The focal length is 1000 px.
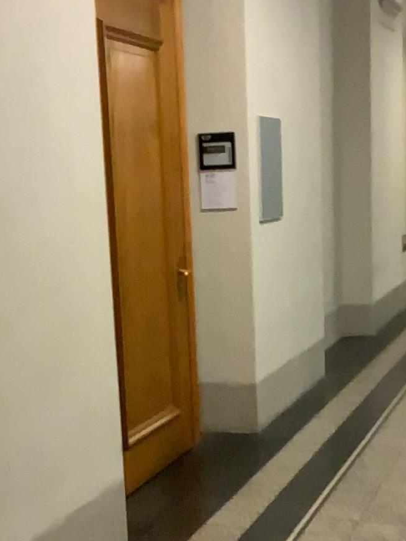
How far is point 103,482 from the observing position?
12.8 feet

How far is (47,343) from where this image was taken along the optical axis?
351cm

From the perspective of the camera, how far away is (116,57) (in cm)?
475

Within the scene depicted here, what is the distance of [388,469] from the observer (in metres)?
4.89

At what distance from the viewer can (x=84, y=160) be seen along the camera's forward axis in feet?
12.1

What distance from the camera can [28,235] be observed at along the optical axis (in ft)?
11.3

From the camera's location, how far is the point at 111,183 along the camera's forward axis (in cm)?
475

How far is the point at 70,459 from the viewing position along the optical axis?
12.0 ft
